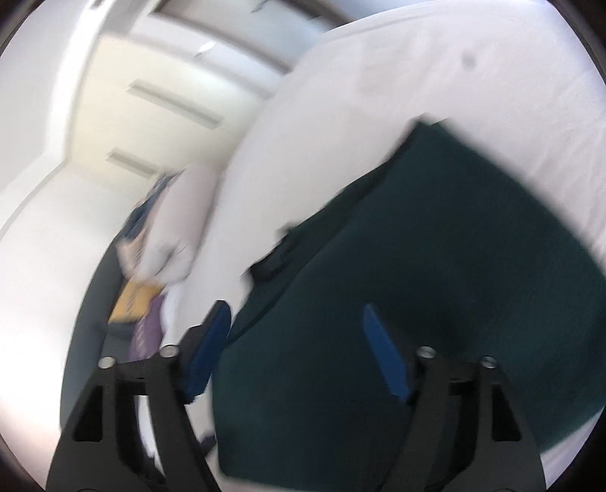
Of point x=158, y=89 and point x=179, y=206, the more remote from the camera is point x=158, y=89.
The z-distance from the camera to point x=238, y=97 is 162 centimeters.
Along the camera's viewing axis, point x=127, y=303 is 110 centimeters out.
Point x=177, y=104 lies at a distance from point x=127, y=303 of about 160 centimeters.
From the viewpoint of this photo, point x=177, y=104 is 154 centimeters away.
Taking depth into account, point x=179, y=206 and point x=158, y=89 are 131 centimeters apart.
